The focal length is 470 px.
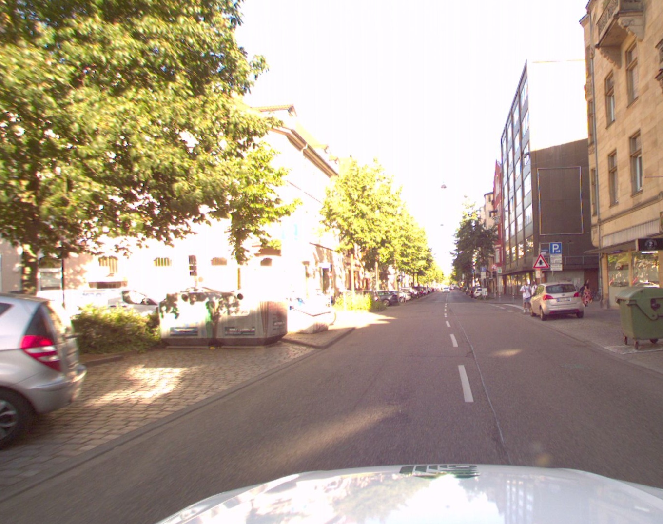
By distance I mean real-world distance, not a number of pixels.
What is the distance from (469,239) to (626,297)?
155 ft

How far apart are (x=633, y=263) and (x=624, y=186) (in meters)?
3.56

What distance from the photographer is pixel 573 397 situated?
5805mm

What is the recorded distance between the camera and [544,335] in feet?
43.4

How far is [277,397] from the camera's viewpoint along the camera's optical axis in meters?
7.00

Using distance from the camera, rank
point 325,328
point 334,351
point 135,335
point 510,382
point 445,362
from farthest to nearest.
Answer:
point 325,328, point 135,335, point 334,351, point 445,362, point 510,382

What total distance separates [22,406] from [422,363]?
608 cm

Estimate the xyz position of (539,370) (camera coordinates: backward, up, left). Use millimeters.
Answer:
(-7768, -1914, -3695)

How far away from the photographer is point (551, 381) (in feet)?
22.4

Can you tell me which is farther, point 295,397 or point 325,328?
point 325,328

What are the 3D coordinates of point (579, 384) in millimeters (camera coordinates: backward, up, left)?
(-6503, -1834, -3758)

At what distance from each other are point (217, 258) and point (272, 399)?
27.0 meters

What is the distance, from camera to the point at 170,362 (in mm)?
10913

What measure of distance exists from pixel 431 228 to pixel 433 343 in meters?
48.7

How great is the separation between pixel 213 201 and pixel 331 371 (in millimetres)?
4110

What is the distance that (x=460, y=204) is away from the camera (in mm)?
55970

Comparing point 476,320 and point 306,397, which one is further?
point 476,320

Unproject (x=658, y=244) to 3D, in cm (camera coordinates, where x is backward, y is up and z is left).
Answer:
(-1530, 66, -1195)

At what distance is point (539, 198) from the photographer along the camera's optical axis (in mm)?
42387

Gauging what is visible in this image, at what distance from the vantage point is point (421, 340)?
1315 centimetres

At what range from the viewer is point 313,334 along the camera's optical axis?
15.4 metres

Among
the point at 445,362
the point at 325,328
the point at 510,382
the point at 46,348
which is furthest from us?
the point at 325,328

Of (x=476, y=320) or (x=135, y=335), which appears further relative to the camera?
(x=476, y=320)
